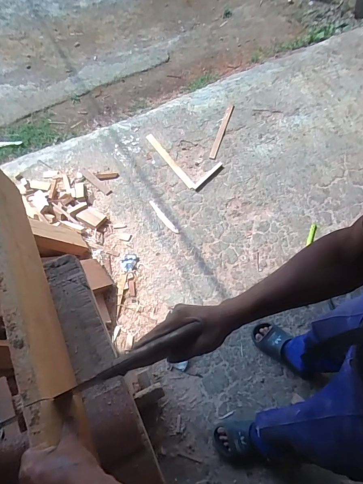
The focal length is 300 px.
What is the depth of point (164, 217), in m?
1.565
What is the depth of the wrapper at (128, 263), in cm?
144.4
